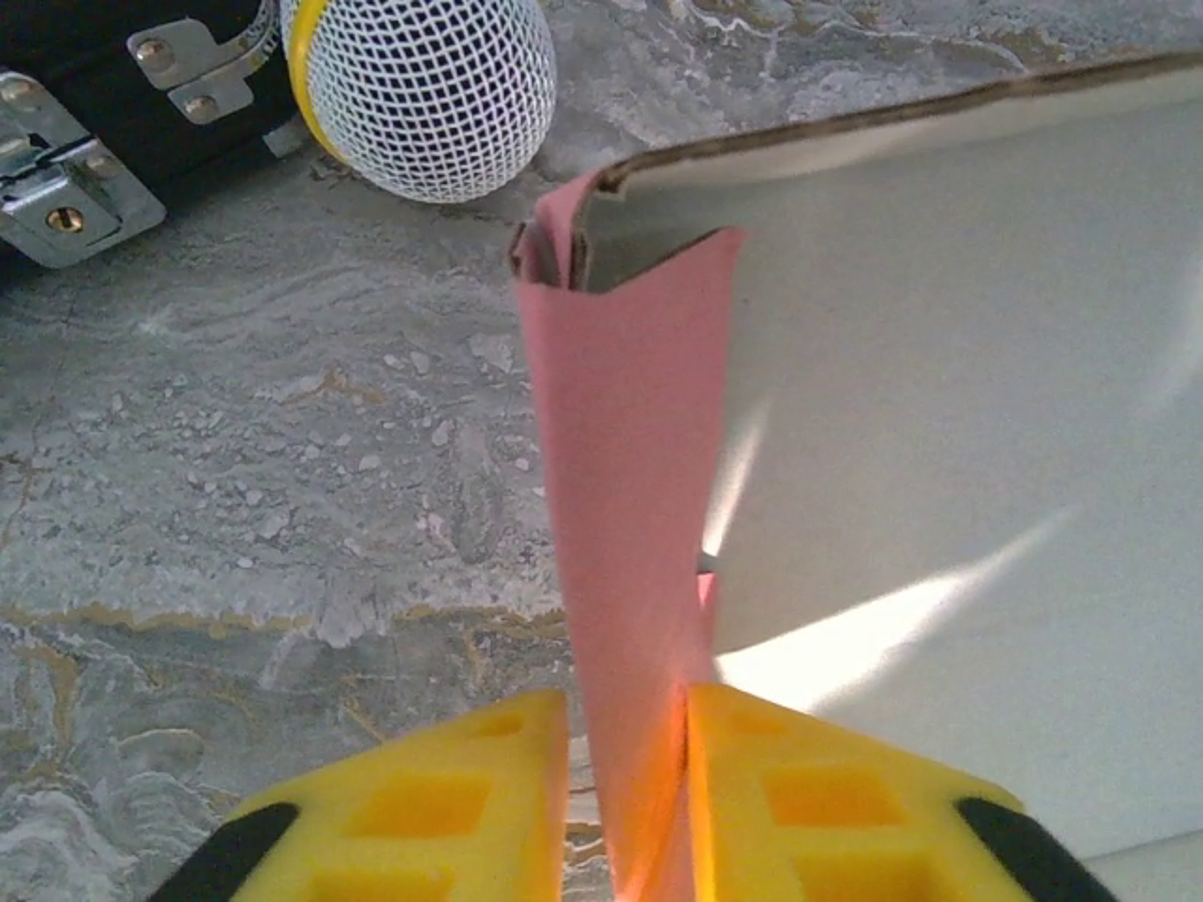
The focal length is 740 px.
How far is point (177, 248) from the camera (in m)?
0.17
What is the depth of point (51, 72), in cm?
12.0
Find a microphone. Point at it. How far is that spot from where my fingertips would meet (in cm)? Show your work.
Where the fingertips would meet: pixel (621, 729), depth ~ 9.3 cm
Microphone: pixel (427, 94), depth ~ 13.1 cm
Ahead = object depth - fingertip depth = 13.1 - 9.3 = 3.8 cm
Right of the fingertips ~ -3.4 cm
Down from the fingertips ~ -9.9 cm
Straight-line distance = sqrt(ahead**2 + right**2 + down**2) = sqrt(3.8**2 + (-3.4)**2 + (-9.9)**2) = 11.1 cm
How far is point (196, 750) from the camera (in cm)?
13.8
